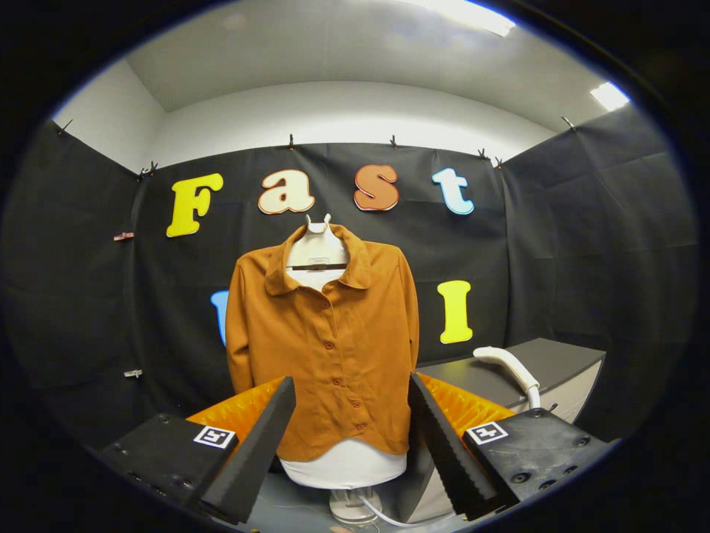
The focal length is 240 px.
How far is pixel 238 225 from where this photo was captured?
906mm

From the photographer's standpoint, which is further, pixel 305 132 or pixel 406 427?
pixel 305 132

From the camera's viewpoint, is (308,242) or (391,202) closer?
(308,242)

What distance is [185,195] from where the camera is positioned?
858mm

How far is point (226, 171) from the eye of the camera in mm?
925

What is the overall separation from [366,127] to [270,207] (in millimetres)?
785

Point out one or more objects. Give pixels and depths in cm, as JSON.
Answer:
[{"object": "shirt", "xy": [324, 348], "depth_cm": 46.6}, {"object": "grey cabinet", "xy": [538, 366], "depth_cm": 44.3}]

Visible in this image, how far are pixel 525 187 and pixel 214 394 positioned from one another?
1976 mm

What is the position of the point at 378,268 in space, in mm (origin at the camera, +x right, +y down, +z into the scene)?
(52, 5, 541)

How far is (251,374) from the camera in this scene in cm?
43.4

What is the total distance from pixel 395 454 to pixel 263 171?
4.122ft

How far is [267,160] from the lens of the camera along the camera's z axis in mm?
982

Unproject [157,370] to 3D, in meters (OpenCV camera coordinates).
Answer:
(-0.862, 0.506, 0.689)

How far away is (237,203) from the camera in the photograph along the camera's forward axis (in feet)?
3.01

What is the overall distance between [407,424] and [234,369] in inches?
16.01

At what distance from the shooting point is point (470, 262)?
3.617ft

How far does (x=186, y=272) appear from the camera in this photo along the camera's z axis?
2.700ft

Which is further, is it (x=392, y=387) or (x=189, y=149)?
(x=189, y=149)
